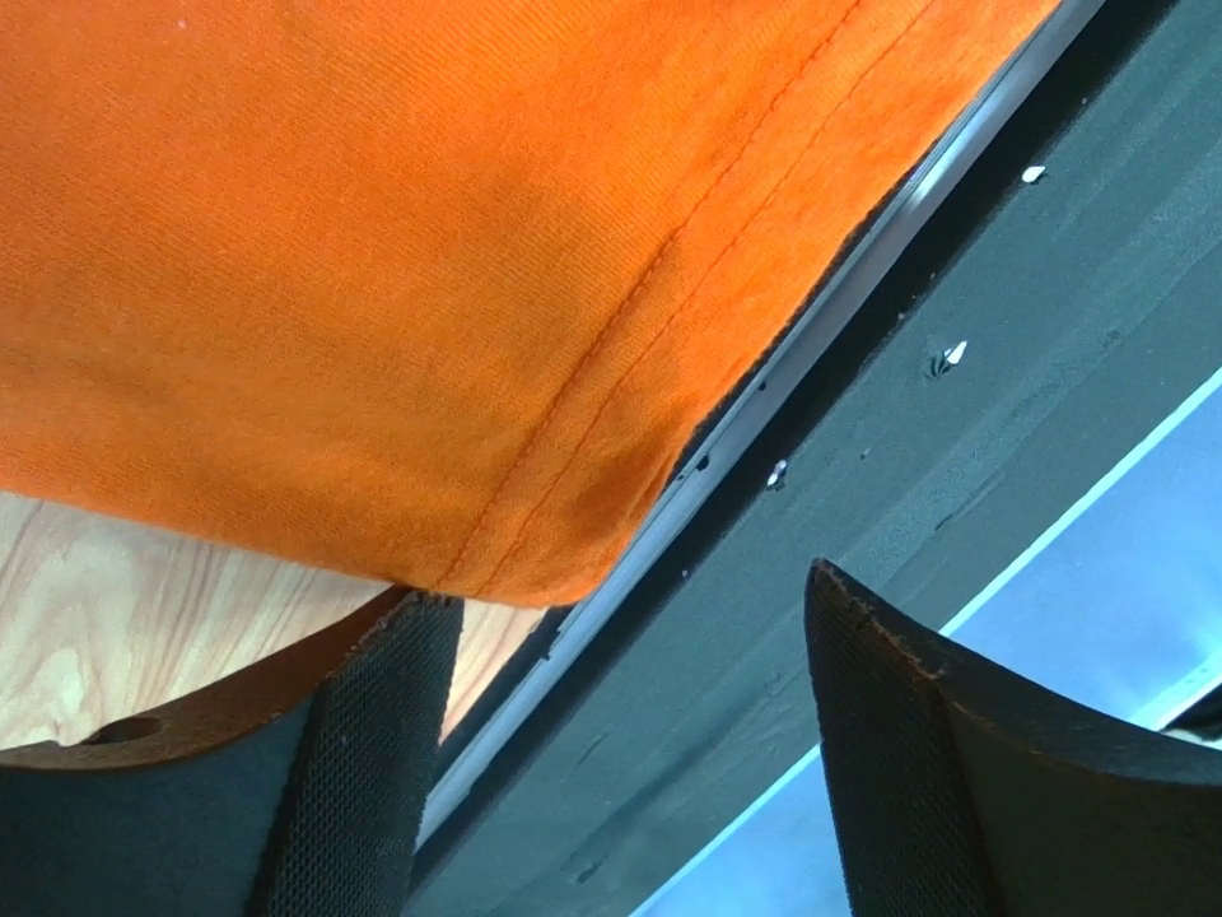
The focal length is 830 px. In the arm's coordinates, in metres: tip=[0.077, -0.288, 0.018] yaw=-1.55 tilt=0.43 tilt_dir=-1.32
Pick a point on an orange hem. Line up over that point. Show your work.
Orange hem: pixel (591, 408)
Going straight down, the gripper lands at: (602, 524)
Gap right in the image: about -0.007 m
Gap up in the image: about 0.043 m
Image right, in the arm's axes = (cos(yaw), sin(yaw)) = (cos(-1.55), sin(-1.55)) = (0.021, -1.000)
Image up, in the arm's axes = (-sin(yaw), cos(yaw)) = (1.000, 0.021)
Move = gap right * image right + gap up * image up = -0.007 * (0.021, -1.000) + 0.043 * (1.000, 0.021) = (0.043, 0.008) m
New position = tip + move = (0.077, -0.288) + (0.043, 0.008) = (0.120, -0.280) m
Length of the move = sqrt(0.043^2 + 0.008^2) = 0.044 m
Lined up before moving (within 0.02 m)? 0.044 >= 0.02, so no
